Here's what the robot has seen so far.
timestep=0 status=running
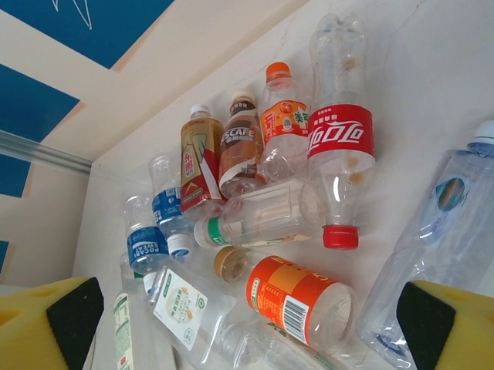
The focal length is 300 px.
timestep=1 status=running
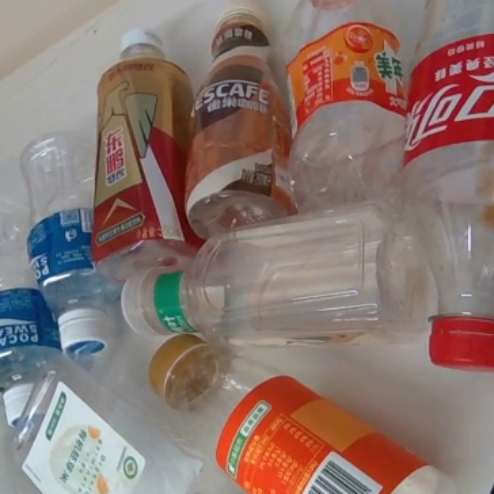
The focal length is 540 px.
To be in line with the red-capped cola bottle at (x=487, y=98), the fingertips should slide 4 inches to the right.
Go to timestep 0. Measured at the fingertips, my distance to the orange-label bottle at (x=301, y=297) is 7 inches.
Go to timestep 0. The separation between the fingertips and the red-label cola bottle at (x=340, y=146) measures 8 inches.
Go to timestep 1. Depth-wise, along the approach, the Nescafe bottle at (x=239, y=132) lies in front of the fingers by 8 inches.
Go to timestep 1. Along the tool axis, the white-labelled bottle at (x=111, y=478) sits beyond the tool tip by 5 inches.
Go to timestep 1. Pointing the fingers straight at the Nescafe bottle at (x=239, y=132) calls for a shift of 0 inches to the right and 1 inch up.
